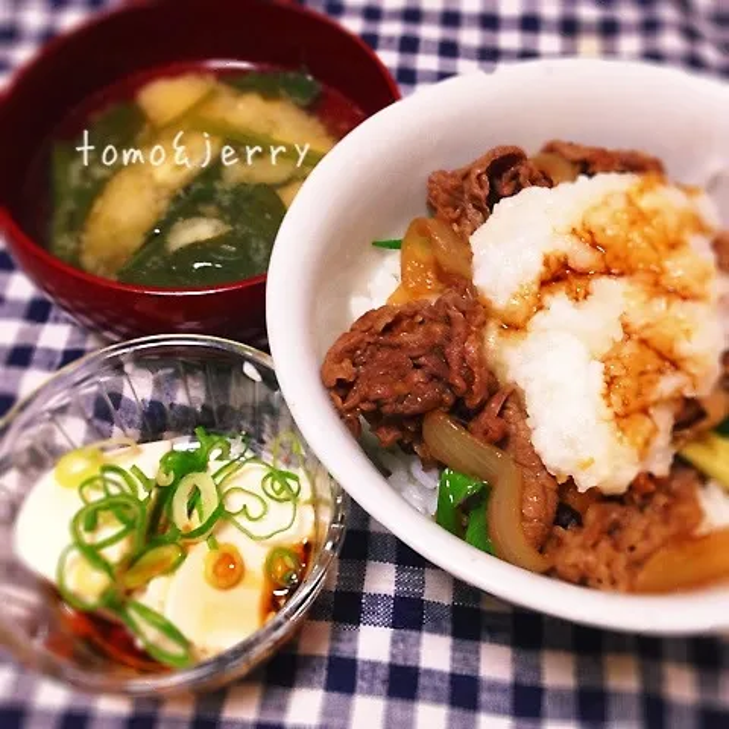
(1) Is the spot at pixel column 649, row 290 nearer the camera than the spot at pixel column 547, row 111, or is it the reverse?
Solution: the spot at pixel column 649, row 290
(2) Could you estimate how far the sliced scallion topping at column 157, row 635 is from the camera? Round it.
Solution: 38 cm
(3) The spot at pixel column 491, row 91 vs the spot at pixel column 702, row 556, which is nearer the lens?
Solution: the spot at pixel column 702, row 556
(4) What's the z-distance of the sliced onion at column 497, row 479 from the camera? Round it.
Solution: 38 cm
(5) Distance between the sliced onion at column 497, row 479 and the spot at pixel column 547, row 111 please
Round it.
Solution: 12 cm
